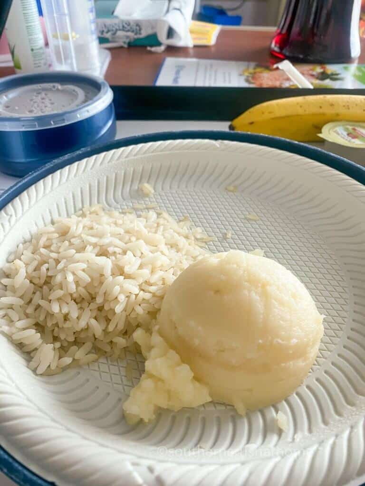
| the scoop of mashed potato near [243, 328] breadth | 7.5 cm |
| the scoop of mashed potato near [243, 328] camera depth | 28.7 cm |
